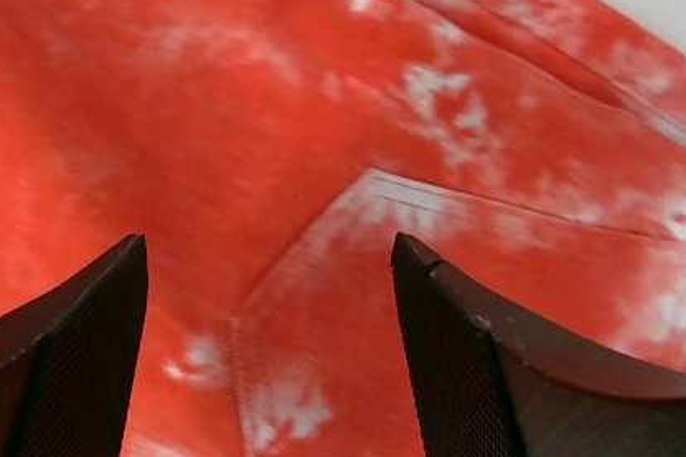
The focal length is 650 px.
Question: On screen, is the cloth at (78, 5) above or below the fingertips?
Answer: above

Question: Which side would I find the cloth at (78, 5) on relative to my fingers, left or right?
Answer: left

